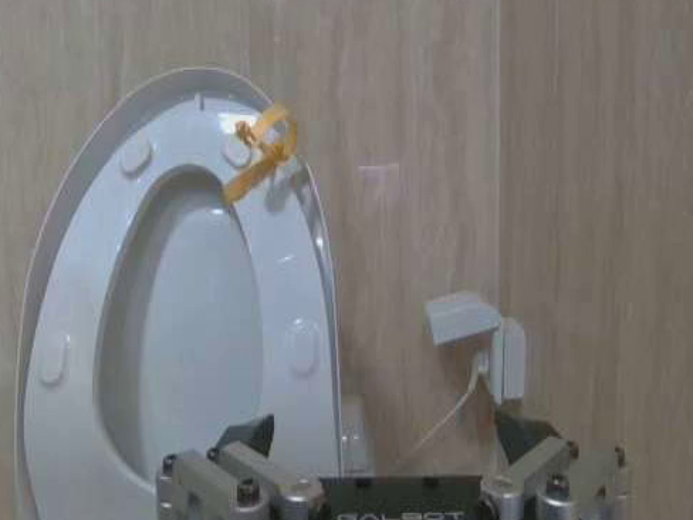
Please tell me the depth of the spot at (568, 257) as seen from the camera.
roughly 23.3 inches

Tell me whether the spot at (418, 134) is closer to the camera than the spot at (269, 280).
no

Straight-line distance, the spot at (418, 134) to the spot at (166, 306)?
roughly 20.3 inches

Depth reading at the spot at (166, 306)?
roughly 24.5 inches

is the spot at (192, 80) further away than 44 inches from cam
no

